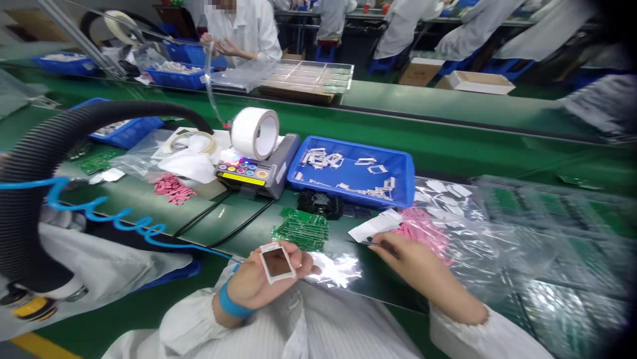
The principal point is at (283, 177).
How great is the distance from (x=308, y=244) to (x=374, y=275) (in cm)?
16.1

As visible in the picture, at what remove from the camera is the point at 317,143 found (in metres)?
0.405

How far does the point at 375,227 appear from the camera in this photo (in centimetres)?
32.0

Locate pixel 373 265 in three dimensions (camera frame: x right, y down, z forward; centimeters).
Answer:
(17.7, 23.1, 30.6)

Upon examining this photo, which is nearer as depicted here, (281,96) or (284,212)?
(284,212)

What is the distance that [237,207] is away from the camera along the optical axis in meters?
0.365

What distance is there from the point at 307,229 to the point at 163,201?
0.347 meters

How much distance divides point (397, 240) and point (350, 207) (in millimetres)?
120

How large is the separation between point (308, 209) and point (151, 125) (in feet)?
1.921

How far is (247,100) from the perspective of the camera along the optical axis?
71.2 cm

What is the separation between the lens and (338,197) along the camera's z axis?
1.107 ft

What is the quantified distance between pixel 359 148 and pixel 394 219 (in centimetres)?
22.2

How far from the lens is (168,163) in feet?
0.854

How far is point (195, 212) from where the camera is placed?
0.352 metres

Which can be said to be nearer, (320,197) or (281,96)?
(320,197)

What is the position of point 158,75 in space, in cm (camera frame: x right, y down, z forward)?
(-54.6, -58.2, 66.8)

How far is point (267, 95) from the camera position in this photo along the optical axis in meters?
0.661

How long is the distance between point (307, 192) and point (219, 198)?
0.703 feet

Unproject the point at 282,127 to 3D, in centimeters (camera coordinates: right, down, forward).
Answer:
(-0.7, -29.3, 69.7)

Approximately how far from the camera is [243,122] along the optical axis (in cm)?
19.9
